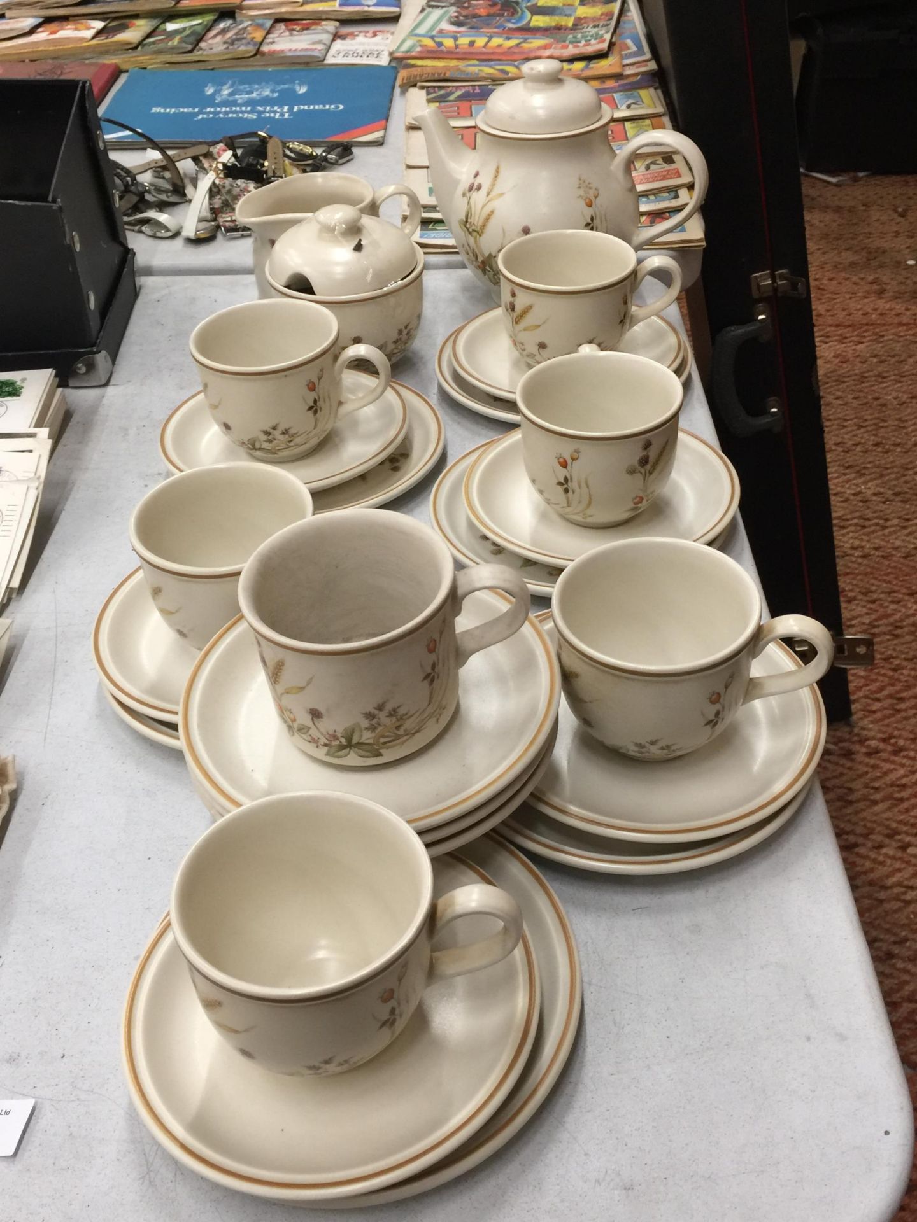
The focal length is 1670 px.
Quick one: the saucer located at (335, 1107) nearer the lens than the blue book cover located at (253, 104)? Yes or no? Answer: Yes.
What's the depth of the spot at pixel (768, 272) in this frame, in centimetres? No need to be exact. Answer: In camera coordinates, the spot at pixel (768, 272) has a depth of 121 cm.
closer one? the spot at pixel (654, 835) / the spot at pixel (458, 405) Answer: The nearer to the camera, of the spot at pixel (654, 835) and the spot at pixel (458, 405), is the spot at pixel (654, 835).
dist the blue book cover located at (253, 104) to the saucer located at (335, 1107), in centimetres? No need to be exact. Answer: The segment joining the blue book cover located at (253, 104) and the saucer located at (335, 1107) has a length of 104 cm.
